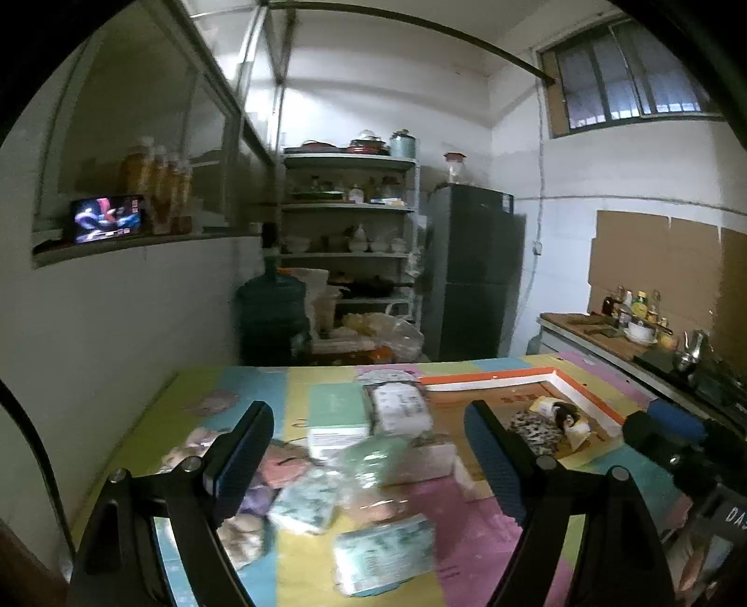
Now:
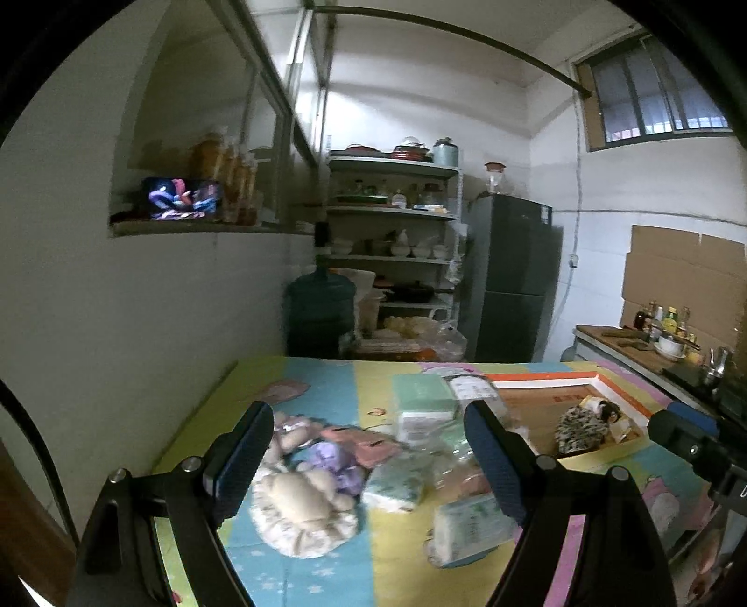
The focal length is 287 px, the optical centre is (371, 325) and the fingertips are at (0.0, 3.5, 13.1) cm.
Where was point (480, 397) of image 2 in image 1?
[403, 408]
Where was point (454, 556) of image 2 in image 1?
[356, 587]
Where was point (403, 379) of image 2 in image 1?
[320, 390]
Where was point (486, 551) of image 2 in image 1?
[396, 582]
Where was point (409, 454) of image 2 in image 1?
[322, 472]
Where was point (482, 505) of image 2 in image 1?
[382, 538]
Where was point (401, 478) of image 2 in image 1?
[307, 500]
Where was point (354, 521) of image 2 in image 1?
[258, 542]
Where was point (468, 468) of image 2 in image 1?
[374, 493]
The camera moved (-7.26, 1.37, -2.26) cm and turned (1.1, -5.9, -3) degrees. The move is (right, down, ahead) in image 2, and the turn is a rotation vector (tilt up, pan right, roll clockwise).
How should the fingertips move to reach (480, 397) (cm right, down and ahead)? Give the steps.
Match in image 1: (403, 408)
Lens distortion: too large to triangulate
Estimated depth ≈ 33.8 cm
Right of the camera ≈ 13.9 cm
Down from the camera ≈ 9.2 cm
From the fingertips = (right, down, depth) - fingertips = (13.9, 9.2, 33.8) - (0.0, 3.5, 13.1) = (13.9, 5.7, 20.7) cm
Would the fingertips close on that exact spot? no
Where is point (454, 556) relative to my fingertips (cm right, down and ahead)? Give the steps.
Match in image 1: (356, 587)
Lens distortion: too large to triangulate
Estimated depth ≈ 16.2 cm
Right of the camera ≈ 6.5 cm
Down from the camera ≈ 18.0 cm
From the fingertips = (right, down, depth) - fingertips = (6.5, 18.0, 16.2) - (0.0, 3.5, 13.1) = (6.5, 14.5, 3.1) cm
Would the fingertips close on that exact spot? no
